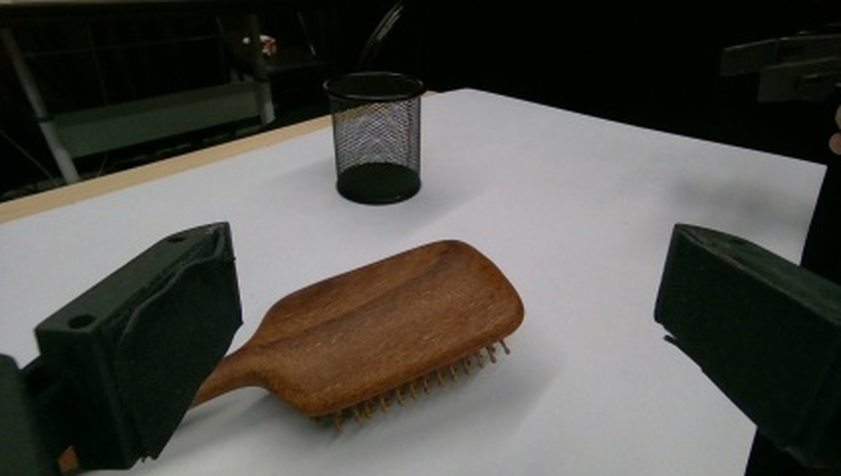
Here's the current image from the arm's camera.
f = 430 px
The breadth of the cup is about 8 cm.
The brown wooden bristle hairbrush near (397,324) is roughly 7 cm across.
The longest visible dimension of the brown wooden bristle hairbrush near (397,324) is 14 cm.
